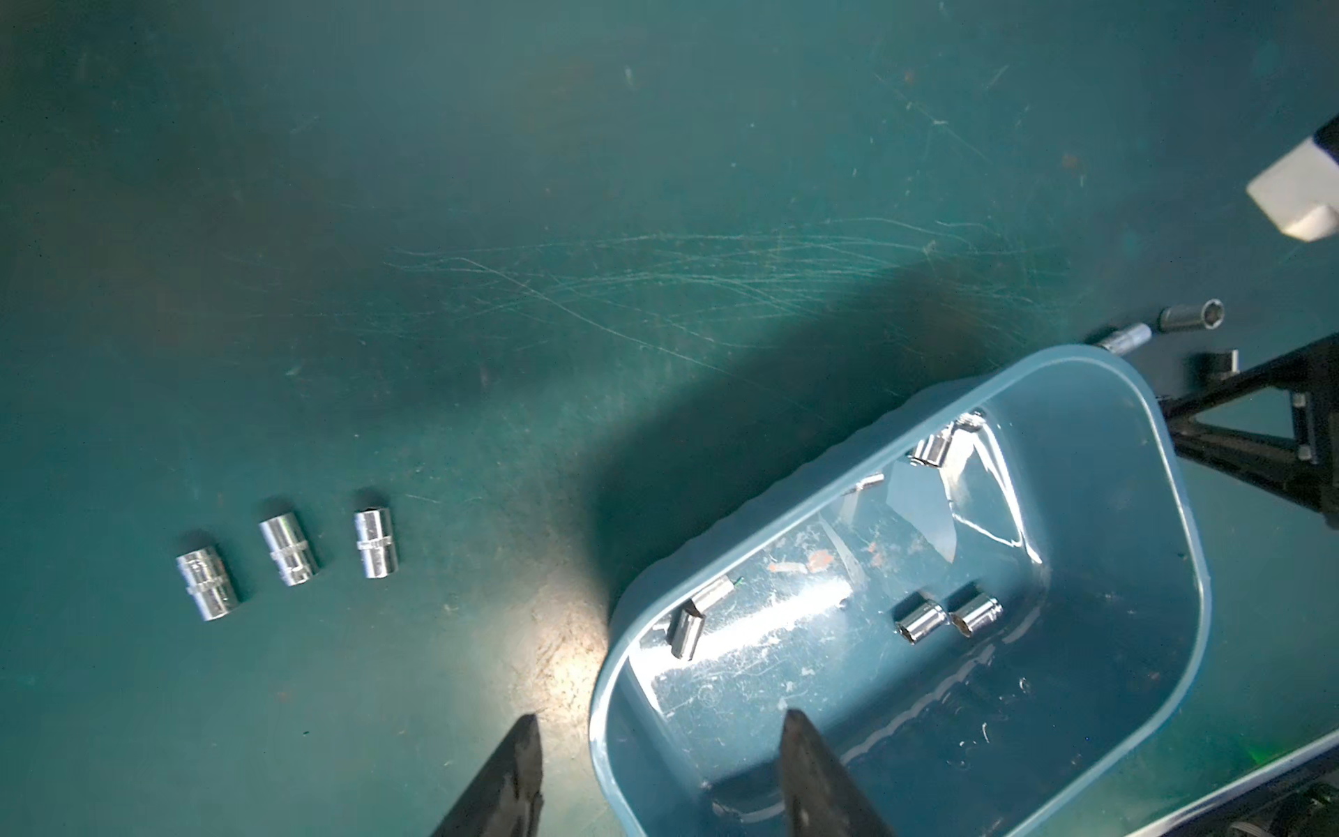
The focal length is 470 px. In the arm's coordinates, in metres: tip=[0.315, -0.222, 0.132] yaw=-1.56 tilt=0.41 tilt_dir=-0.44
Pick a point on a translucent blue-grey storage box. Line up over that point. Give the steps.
Translucent blue-grey storage box: at (973, 727)
Where the gripper would land: (614, 529)
Gap right in the image ≈ 0.163 m
Gap up in the image ≈ -0.090 m
Image right, in the arm's axes = (cos(yaw), sin(yaw)) = (cos(-1.56), sin(-1.56)) = (0.011, -1.000)
Image up, in the arm's axes = (-sin(yaw), cos(yaw)) = (1.000, 0.011)
Move = gap right × image right + gap up × image up = 0.163 × (0.011, -1.000) + (-0.090) × (1.000, 0.011) = (-0.088, -0.164) m
New position = tip + move = (0.315, -0.222) + (-0.088, -0.164) = (0.227, -0.386) m
Distance to move = √((-0.088)² + (-0.164)²) = 0.186 m
Lined up already (within 0.02 m)? 0.186 ≥ 0.02, so no
